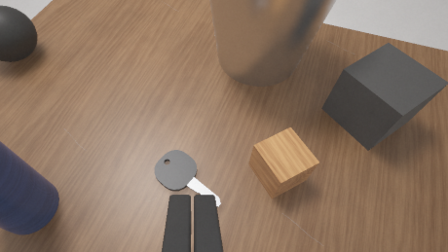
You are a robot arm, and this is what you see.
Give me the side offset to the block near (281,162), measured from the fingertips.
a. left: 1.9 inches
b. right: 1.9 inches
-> b
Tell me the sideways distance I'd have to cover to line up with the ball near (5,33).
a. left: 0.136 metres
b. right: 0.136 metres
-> a
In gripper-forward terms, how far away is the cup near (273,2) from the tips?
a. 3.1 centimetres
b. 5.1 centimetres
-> b
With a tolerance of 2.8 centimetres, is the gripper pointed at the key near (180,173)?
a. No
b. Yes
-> b
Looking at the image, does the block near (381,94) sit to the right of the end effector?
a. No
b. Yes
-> b
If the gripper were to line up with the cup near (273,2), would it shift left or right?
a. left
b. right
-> b
